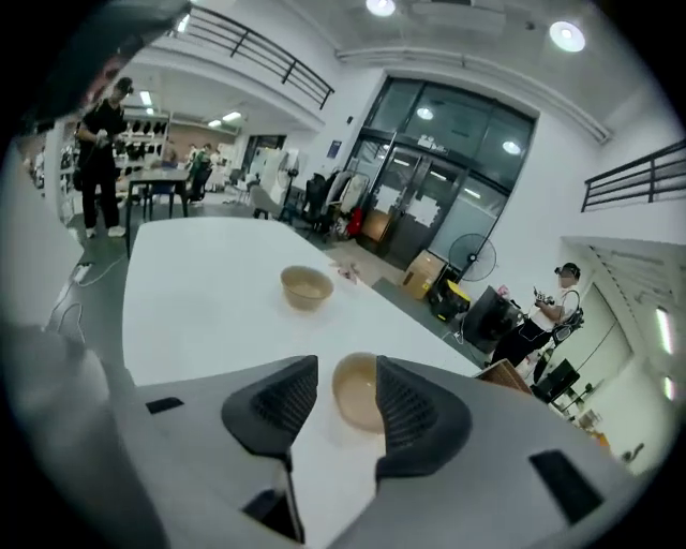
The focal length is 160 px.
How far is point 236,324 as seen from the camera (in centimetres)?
29.7

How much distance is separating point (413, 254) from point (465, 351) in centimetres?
248.3

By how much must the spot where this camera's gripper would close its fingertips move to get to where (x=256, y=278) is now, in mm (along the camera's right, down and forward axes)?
(-248, -54, 323)

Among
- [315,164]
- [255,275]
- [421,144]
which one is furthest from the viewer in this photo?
[315,164]

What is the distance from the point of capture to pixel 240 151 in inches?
222.38

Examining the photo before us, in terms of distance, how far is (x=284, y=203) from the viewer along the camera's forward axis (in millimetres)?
4196

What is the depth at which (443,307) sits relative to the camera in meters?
2.602

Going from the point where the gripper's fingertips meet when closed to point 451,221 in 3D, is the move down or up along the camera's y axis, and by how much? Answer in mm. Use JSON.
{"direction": "up", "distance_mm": 1363}

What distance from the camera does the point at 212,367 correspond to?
219 millimetres

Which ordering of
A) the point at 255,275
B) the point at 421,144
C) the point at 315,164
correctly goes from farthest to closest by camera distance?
the point at 315,164 > the point at 421,144 > the point at 255,275

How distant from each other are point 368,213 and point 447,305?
3.048 m

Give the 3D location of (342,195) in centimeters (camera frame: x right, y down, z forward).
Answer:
(-9.1, -191.1, 351.7)

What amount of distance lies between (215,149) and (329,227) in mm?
6983

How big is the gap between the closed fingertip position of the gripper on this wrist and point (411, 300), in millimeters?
3058

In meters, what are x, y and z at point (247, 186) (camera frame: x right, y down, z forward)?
(-3.529, -3.294, 4.821)

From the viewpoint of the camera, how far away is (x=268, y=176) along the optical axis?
4.770m

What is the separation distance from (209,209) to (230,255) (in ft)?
13.377

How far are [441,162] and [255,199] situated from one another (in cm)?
396.8

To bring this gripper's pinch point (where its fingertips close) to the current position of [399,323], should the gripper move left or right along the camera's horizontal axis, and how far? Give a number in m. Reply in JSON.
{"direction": "right", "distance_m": 0.190}

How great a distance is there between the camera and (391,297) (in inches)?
106.30

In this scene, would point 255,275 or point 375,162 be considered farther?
point 375,162

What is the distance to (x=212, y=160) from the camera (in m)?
5.001

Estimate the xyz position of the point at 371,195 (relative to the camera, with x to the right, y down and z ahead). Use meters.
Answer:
(0.672, -2.231, 4.082)

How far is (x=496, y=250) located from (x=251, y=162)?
376.78 inches

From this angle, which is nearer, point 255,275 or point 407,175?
point 255,275

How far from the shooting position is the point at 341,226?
13.207 feet
